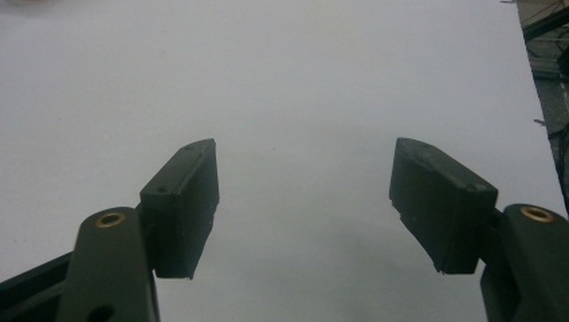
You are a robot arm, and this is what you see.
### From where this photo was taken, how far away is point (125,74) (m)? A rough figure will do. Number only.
0.20

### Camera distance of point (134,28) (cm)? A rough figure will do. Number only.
23

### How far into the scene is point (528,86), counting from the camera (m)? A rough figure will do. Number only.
0.17

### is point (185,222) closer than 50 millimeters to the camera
no

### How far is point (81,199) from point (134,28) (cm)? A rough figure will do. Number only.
15

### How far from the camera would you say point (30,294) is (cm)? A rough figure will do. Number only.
6

